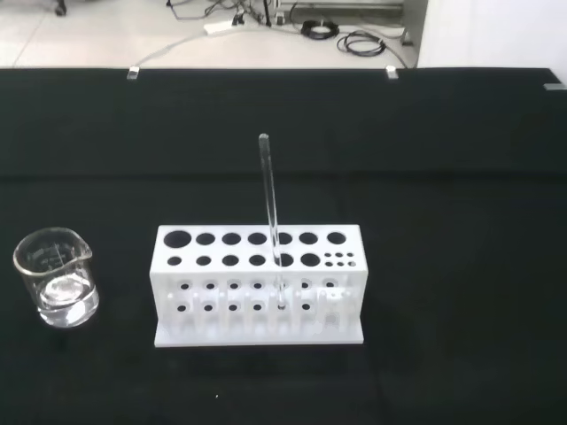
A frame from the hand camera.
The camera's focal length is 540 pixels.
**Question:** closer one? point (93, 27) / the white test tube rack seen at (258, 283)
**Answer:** white test tube rack seen at (258, 283)

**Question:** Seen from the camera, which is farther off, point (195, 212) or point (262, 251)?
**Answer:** point (195, 212)

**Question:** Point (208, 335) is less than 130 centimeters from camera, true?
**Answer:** yes

